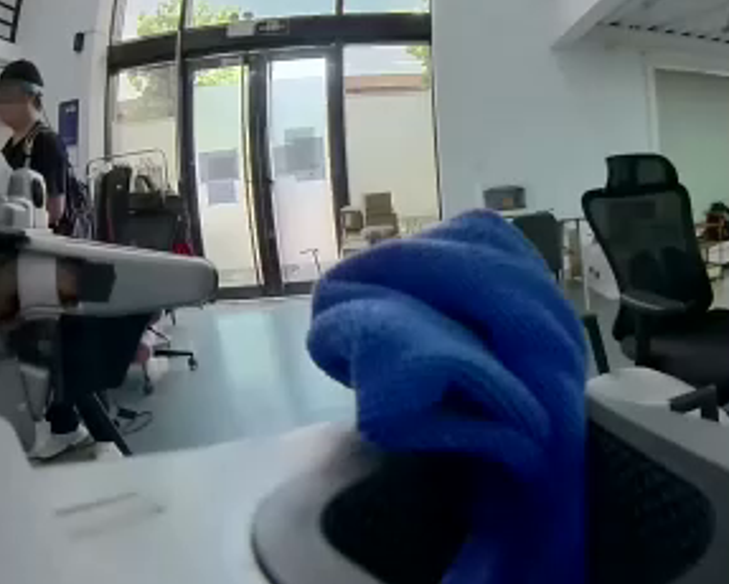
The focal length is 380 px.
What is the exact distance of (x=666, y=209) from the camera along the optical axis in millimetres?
1128

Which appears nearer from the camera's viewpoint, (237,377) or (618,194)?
(618,194)

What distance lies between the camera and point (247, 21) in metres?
3.417

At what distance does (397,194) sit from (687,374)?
317.9 centimetres

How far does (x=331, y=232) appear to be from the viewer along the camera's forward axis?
12.858 ft

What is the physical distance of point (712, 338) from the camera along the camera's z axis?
866mm

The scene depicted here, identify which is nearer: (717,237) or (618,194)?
(618,194)

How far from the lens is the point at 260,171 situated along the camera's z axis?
383.3cm

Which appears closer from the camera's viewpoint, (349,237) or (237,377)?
(237,377)

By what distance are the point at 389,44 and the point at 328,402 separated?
123.57 inches

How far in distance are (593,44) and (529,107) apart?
969 mm

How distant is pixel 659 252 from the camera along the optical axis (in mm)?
1114

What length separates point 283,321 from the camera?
3.441 meters

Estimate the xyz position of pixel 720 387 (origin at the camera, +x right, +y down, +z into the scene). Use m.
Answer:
(0.877, 0.310, 0.722)

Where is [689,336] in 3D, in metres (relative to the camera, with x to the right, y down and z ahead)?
(0.991, 0.196, 0.936)

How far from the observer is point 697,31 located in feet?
7.524

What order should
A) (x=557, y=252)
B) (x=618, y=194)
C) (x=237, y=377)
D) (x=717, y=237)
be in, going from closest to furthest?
(x=618, y=194) → (x=557, y=252) → (x=237, y=377) → (x=717, y=237)

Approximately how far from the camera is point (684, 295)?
1081 mm

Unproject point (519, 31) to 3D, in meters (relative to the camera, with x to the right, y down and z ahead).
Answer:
(1.250, -2.397, 2.829)

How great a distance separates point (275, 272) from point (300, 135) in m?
1.350

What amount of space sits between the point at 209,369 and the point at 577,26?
371.9 cm

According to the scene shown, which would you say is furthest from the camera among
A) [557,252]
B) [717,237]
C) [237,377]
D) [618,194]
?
[717,237]

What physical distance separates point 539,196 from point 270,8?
10.631ft
